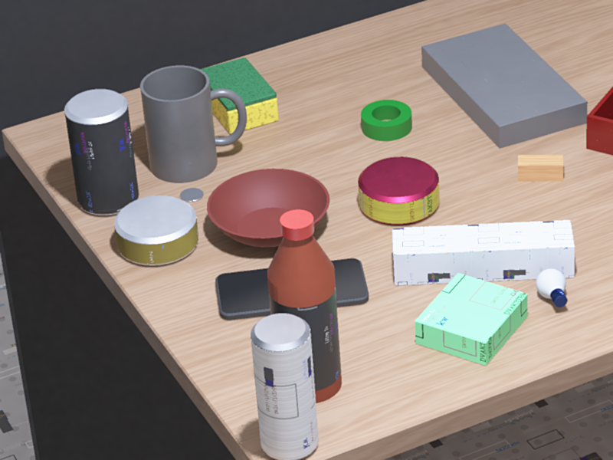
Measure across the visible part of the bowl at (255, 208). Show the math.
Real size: about 12.5 cm
Edges: (207, 208), (327, 208)
Size in pixels = 327 - 207 = 120 px
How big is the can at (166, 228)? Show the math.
Real size: about 8.3 cm
Edges: (116, 235), (196, 225)
Size in pixels = sqrt((196 - 116)^2 + (235 - 225)^2) = 81 px
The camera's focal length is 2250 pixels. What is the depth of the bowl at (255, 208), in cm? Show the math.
Depth = focal length * real size / size in pixels = 2250 * 12.5 / 120 = 234.4 cm
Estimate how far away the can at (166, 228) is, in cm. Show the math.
Depth = focal length * real size / size in pixels = 2250 * 8.3 / 81 = 230.6 cm
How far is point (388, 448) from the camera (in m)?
2.08
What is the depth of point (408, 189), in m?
2.33
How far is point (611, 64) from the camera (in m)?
2.58
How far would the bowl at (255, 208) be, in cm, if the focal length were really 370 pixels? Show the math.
Depth = focal length * real size / size in pixels = 370 * 12.5 / 120 = 38.5 cm
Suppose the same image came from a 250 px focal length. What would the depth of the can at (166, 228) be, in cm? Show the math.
Depth = focal length * real size / size in pixels = 250 * 8.3 / 81 = 25.6 cm
